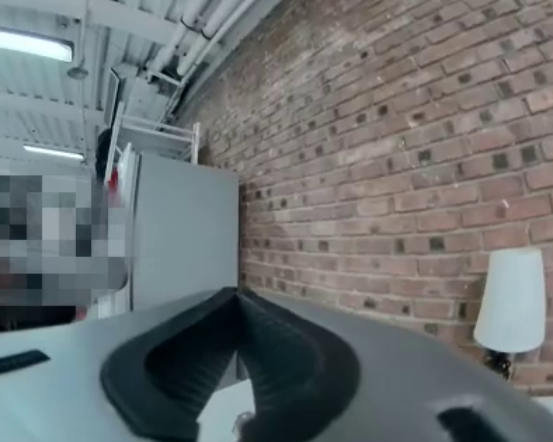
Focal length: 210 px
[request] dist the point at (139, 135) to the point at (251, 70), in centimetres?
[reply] 91.1 centimetres or so.
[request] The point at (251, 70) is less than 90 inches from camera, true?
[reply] yes
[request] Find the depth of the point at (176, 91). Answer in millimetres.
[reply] Close to 1628 millimetres.
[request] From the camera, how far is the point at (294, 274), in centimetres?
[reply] 87.7 centimetres.
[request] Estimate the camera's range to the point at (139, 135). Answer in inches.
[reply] 47.9 inches from the camera.
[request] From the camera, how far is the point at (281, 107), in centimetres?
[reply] I'd say 92.8 centimetres.
